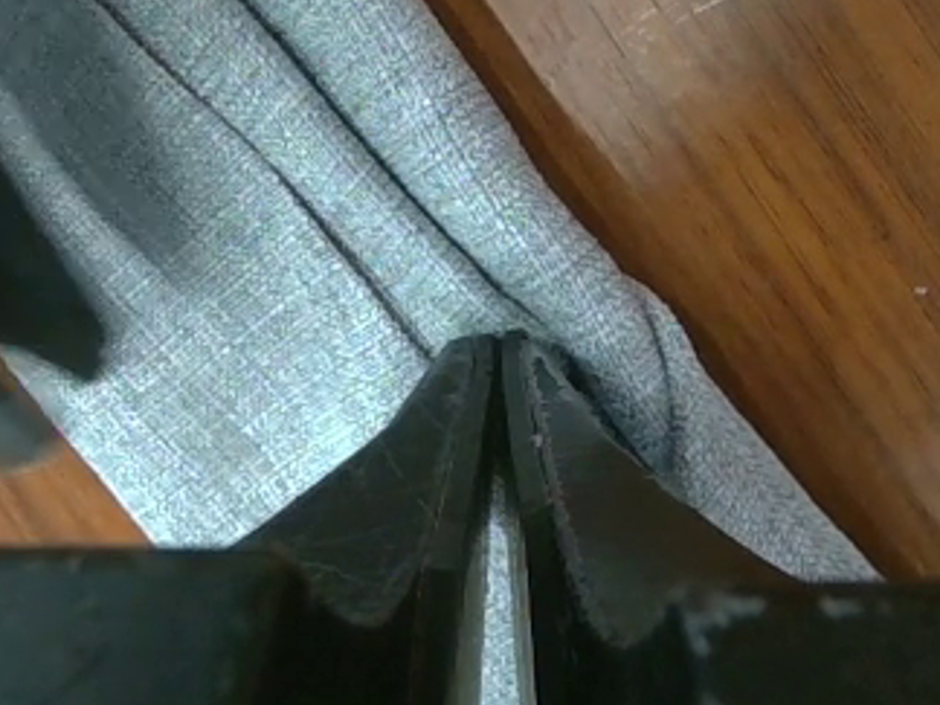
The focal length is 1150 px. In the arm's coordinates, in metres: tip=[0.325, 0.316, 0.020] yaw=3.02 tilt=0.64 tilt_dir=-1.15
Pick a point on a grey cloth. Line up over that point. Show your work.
Grey cloth: pixel (291, 198)
Spot straight below the gripper: (517, 334)
Offset right in the image ≈ -0.027 m
Offset up in the image ≈ 0.021 m
Image right, in the arm's axes = (cos(yaw), sin(yaw)) = (cos(3.02), sin(3.02)) = (-0.993, 0.121)
Image up, in the arm's axes = (-sin(yaw), cos(yaw)) = (-0.121, -0.993)
Move = offset right * image right + offset up * image up = -0.027 * (-0.993, 0.121) + 0.021 * (-0.121, -0.993) = (0.024, -0.024) m
New position = tip + move = (0.325, 0.316) + (0.024, -0.024) = (0.349, 0.292) m
Distance to move = sqrt(0.024^2 + (-0.024)^2) = 0.034 m
Lined up before moving (within 0.02 m)? 0.034 >= 0.02, so no
